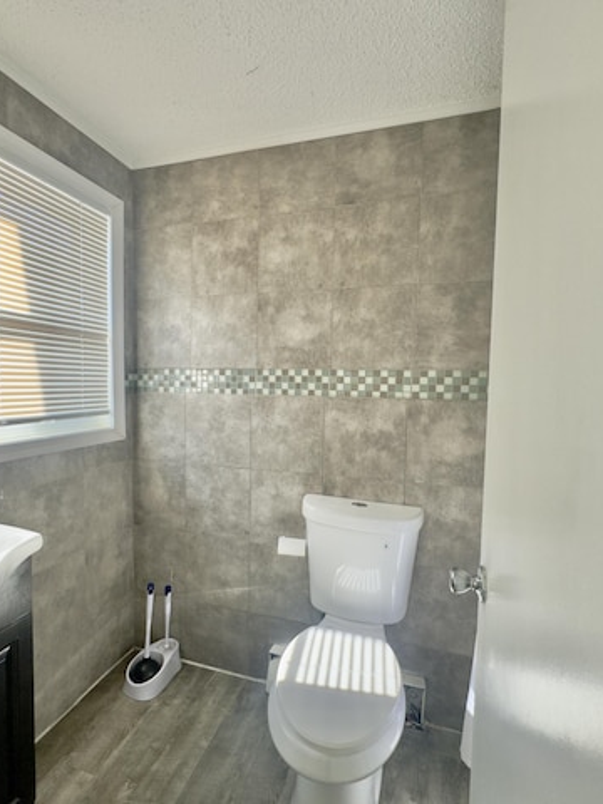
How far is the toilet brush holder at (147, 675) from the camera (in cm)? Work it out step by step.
Edges: (177, 640), (128, 697)
Physical span ≈ 34.4 cm
Span in the image = √((177 - 128)² + (697 - 640)²) = 75 px
Focal length ≈ 420 px
Distance from the camera = focal length × physical span / span in the image = 420 × 34.4 / 75 = 192.6 cm
